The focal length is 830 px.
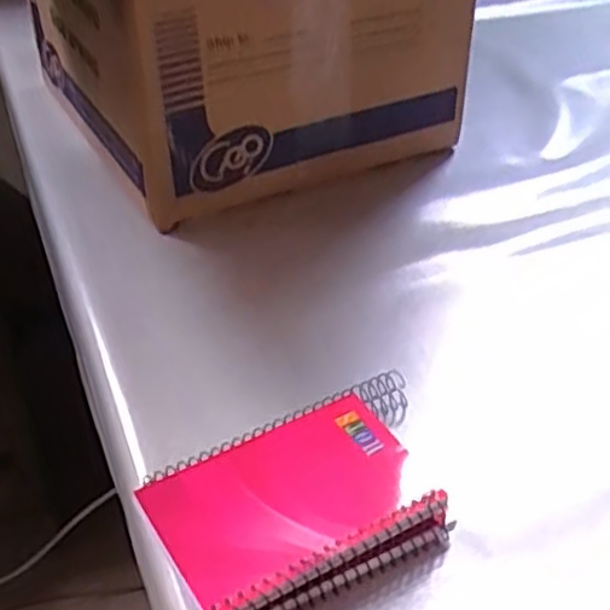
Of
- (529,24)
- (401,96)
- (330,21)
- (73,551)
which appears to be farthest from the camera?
(73,551)

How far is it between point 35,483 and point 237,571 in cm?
112.6

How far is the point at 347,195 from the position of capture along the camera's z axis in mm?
655

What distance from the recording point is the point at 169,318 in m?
0.603

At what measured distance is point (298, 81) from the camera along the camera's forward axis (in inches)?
23.30

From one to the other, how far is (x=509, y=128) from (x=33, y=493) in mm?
1025

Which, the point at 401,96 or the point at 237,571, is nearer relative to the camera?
the point at 237,571

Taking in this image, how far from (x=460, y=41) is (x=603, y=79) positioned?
255 mm

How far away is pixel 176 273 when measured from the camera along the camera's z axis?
606mm

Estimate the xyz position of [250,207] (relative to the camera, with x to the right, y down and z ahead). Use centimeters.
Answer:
(-4.1, -7.3, 62.9)

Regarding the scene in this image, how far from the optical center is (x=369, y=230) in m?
0.636

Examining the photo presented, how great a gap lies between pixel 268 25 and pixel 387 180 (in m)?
0.162

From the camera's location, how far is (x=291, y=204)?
25.32 inches

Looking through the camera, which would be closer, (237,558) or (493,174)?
(237,558)

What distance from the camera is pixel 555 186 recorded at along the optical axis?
26.24 inches

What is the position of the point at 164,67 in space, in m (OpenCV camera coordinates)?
(-0.089, -0.151, 0.536)

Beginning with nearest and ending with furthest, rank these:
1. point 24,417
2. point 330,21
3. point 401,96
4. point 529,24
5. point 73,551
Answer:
point 330,21
point 401,96
point 529,24
point 73,551
point 24,417

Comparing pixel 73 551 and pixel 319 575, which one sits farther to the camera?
pixel 73 551

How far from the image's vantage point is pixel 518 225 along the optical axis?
633 mm

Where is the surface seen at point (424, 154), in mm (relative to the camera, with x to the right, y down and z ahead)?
(99, -124, 688)

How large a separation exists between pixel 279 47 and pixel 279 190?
111 mm

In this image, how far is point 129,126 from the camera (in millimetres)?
637

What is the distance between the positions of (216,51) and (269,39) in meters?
0.042
